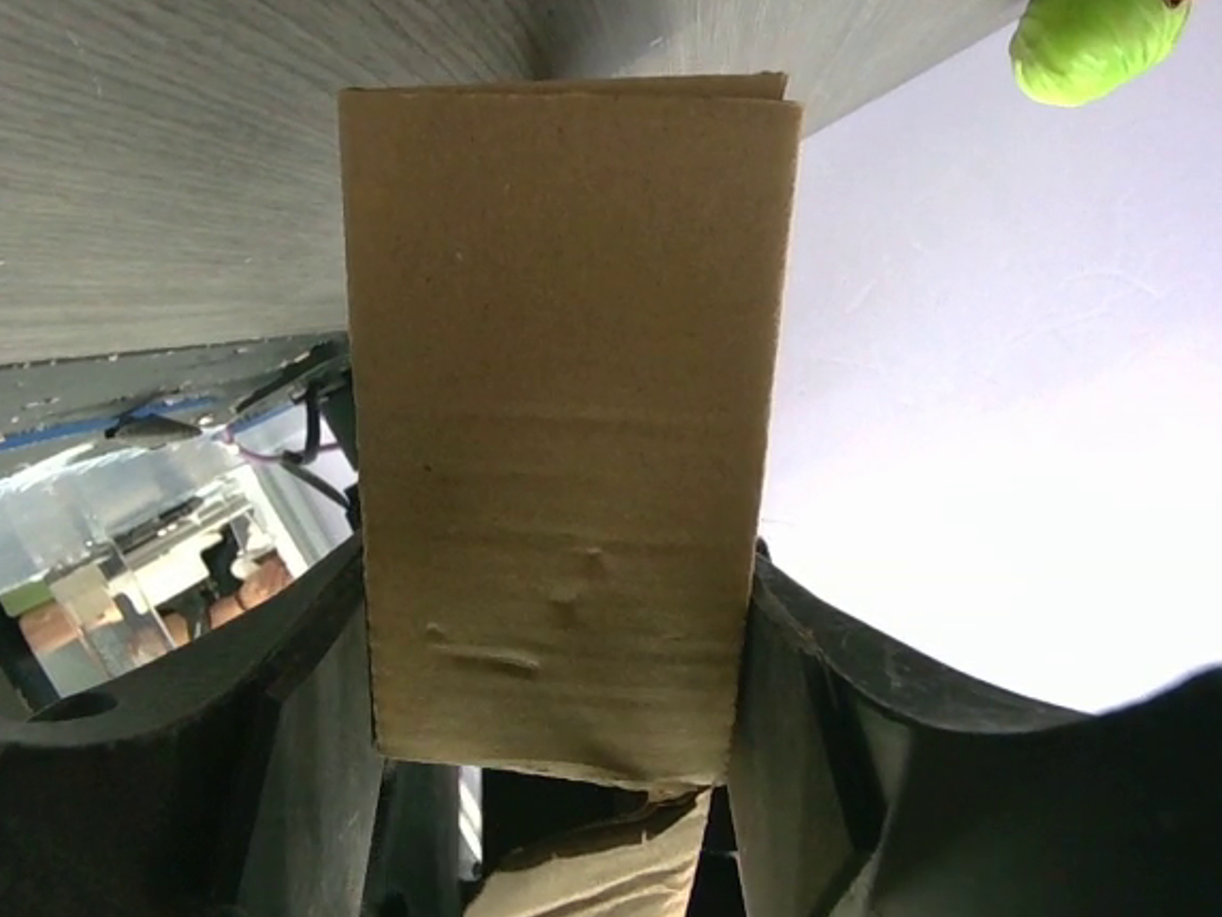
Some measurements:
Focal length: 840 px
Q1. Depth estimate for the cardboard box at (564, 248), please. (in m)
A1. Roughly 0.091 meters from the viewpoint.

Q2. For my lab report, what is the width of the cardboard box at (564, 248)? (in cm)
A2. About 4.9 centimeters across.

